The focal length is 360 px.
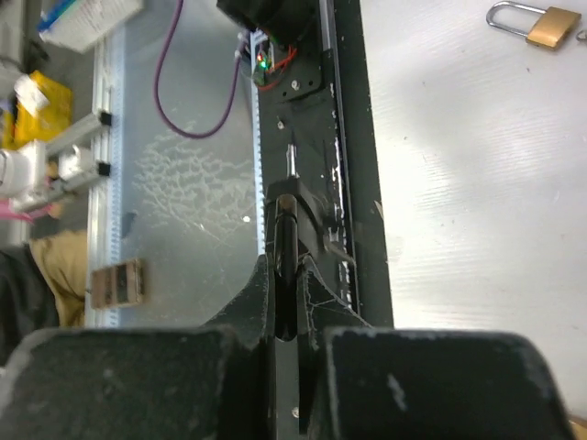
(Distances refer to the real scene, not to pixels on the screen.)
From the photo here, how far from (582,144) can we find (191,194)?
0.479m

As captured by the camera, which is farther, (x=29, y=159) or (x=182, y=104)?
(x=29, y=159)

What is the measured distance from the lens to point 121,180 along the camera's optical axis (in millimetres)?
683

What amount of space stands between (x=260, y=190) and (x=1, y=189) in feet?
2.292

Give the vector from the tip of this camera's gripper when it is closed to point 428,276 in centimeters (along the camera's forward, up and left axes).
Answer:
(19.8, -3.7, -13.4)

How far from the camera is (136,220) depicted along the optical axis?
64.1 cm

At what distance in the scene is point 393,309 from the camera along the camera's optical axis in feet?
1.199

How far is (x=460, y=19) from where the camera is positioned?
35.3cm

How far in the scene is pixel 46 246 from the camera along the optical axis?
91.0cm

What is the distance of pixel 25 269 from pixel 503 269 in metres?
1.027

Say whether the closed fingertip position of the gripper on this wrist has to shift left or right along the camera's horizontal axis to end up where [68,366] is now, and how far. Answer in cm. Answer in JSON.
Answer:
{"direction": "left", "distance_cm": 1.9}

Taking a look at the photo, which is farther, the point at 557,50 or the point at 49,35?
the point at 49,35

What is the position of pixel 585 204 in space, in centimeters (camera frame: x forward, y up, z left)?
(28.3, 1.3, -23.4)

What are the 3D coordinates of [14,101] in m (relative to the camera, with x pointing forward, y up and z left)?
(2.852, 0.966, 2.247)

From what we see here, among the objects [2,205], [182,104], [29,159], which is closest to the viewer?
[182,104]

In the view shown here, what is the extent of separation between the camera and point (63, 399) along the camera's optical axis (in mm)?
31

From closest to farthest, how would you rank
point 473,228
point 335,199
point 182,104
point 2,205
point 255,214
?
point 473,228 < point 335,199 < point 255,214 < point 182,104 < point 2,205

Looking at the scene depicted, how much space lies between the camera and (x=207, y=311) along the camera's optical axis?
513 mm

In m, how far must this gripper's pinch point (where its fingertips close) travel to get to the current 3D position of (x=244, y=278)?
0.341

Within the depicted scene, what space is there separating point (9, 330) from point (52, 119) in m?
2.331

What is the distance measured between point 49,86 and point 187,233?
2.811 meters

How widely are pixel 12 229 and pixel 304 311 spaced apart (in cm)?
384.0

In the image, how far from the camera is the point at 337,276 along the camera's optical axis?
1.323ft

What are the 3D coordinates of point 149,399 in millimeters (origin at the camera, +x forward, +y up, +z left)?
(31, -15, 12)

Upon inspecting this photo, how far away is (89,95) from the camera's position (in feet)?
8.414

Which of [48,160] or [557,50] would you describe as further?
[48,160]

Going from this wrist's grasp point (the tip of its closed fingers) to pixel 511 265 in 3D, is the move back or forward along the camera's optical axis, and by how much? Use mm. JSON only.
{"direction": "forward", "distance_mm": 159}
